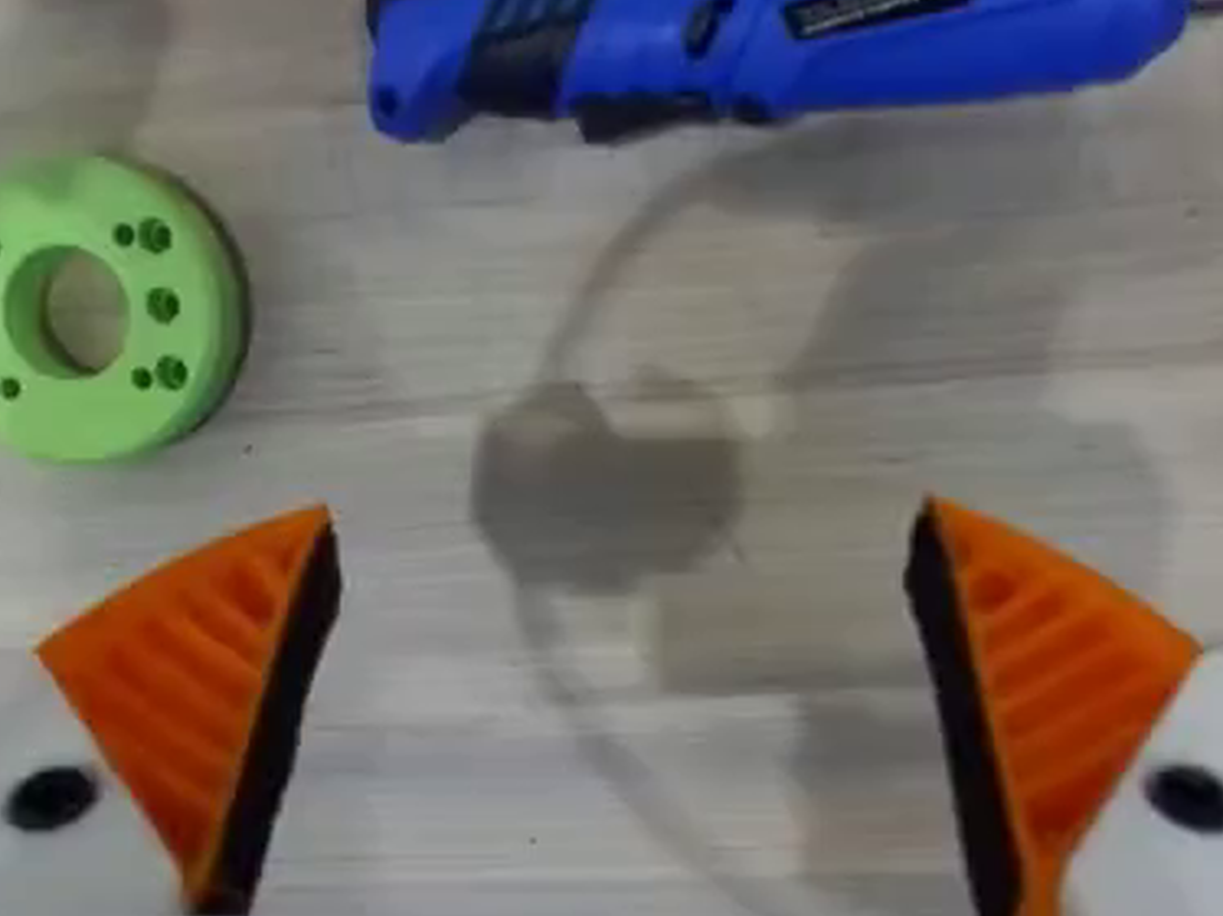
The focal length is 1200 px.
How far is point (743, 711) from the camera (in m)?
0.357
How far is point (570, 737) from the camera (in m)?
0.364
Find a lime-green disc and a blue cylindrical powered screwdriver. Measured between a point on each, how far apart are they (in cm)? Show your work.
Lime-green disc: pixel (86, 204), depth ≈ 33.4 cm
Blue cylindrical powered screwdriver: pixel (636, 24), depth ≈ 29.5 cm
Gap across the image ≈ 15.6 cm
Depth gap = 33.4 − 29.5 = 3.9 cm
Total distance = √(gap across the image² + depth gap²) = √(15.6² + 3.9²) = 16.1 cm
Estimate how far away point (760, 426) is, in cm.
34.4
